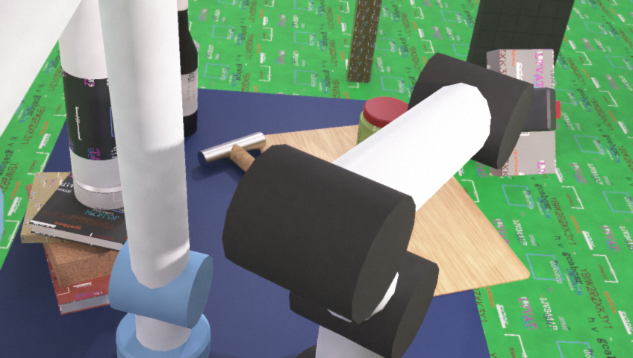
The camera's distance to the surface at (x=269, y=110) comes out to 1.4m.
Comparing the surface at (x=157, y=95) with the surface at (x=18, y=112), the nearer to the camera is the surface at (x=157, y=95).
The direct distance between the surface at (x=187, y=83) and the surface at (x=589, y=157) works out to 1.9m.
